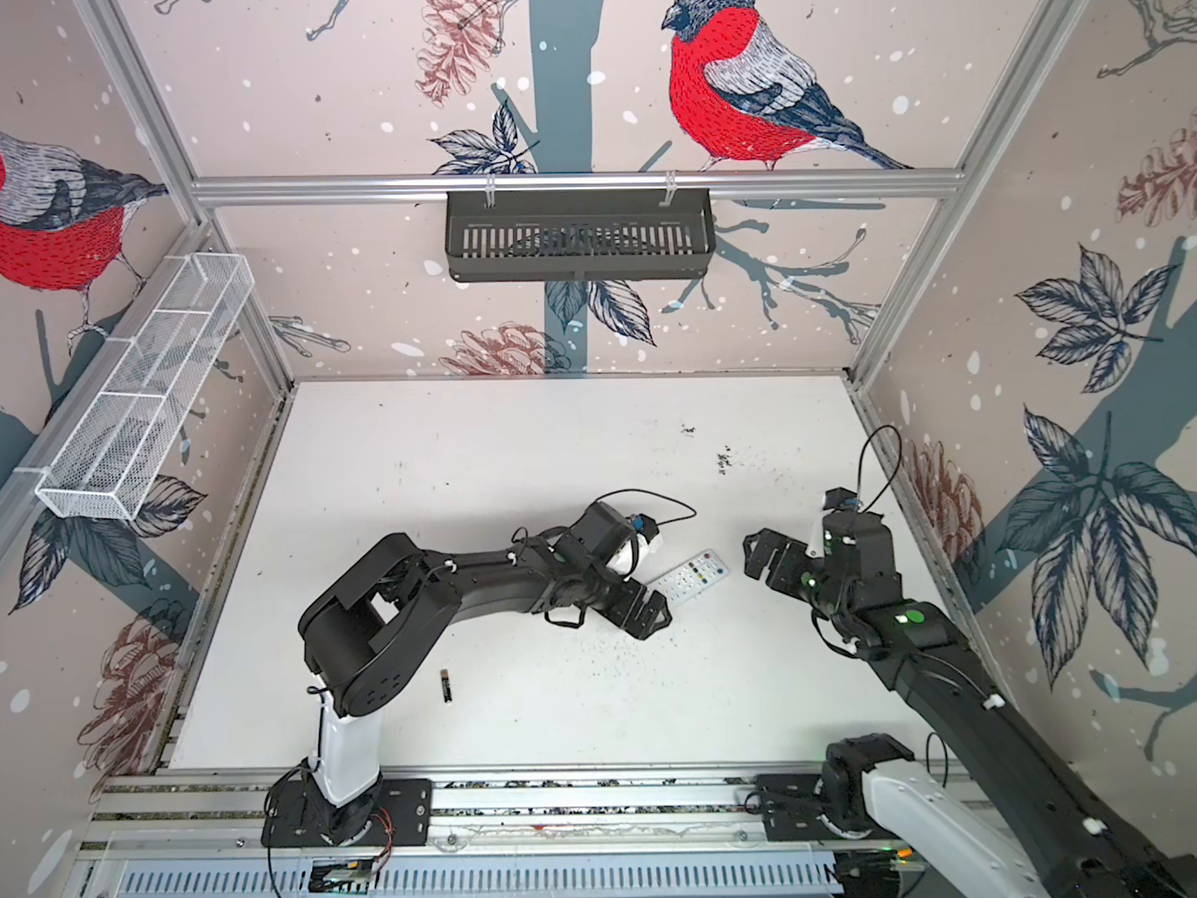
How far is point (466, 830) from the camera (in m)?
0.74
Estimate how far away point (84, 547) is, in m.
0.77
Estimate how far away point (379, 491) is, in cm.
108.2
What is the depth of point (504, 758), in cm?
79.9
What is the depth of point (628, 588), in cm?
80.8
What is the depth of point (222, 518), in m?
1.09
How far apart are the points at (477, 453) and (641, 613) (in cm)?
44.9
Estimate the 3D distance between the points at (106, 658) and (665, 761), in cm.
74.9
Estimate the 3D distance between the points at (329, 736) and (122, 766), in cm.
47.7
